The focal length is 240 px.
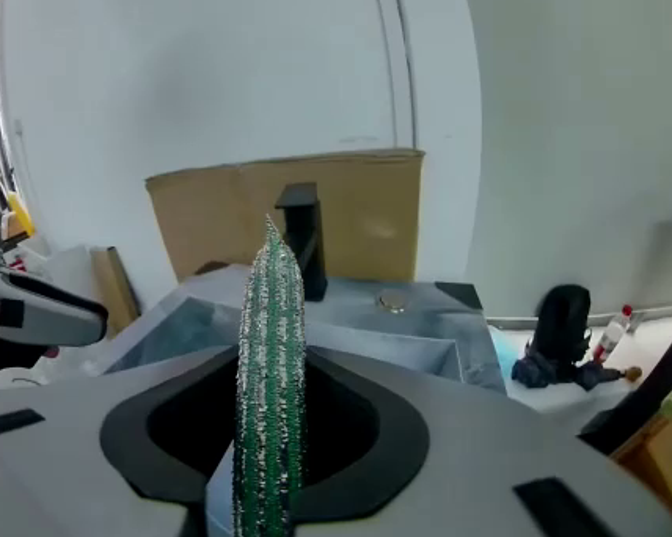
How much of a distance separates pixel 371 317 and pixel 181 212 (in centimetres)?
47.1

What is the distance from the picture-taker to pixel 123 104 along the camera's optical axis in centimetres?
35.4

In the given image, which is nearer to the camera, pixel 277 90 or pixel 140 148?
pixel 277 90

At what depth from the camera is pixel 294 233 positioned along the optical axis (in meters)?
0.309

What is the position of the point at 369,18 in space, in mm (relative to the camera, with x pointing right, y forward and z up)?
(78, 251, 372)

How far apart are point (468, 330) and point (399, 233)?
177 millimetres

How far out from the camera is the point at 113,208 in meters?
0.531

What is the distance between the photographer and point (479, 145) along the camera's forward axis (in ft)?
1.019

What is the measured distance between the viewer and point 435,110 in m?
0.296

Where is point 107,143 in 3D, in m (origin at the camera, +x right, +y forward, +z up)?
(-0.645, 0.417, 0.343)

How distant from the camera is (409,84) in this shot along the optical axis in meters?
0.291

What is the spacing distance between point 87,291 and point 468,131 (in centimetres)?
130.0

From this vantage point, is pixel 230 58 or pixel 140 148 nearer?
pixel 230 58

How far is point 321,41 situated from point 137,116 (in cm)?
47.8

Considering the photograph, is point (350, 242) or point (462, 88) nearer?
point (462, 88)

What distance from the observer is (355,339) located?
0.334 m

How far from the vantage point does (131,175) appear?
1.503ft
